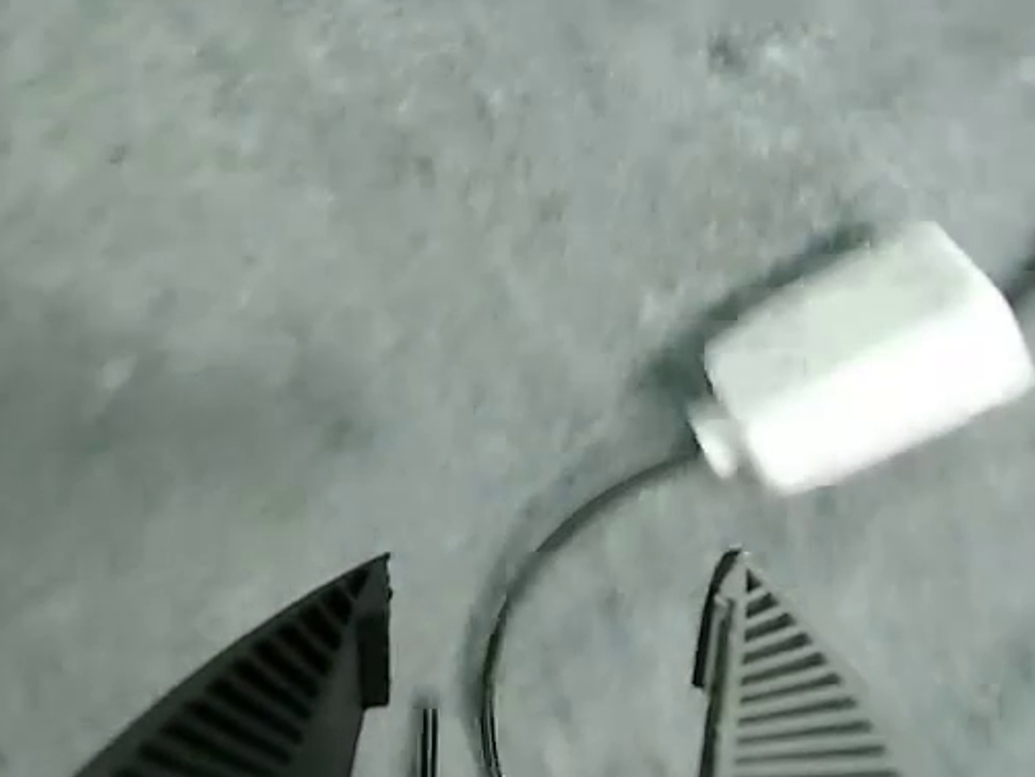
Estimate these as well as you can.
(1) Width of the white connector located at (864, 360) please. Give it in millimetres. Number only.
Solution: 38
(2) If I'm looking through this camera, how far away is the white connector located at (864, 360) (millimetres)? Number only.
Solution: 183
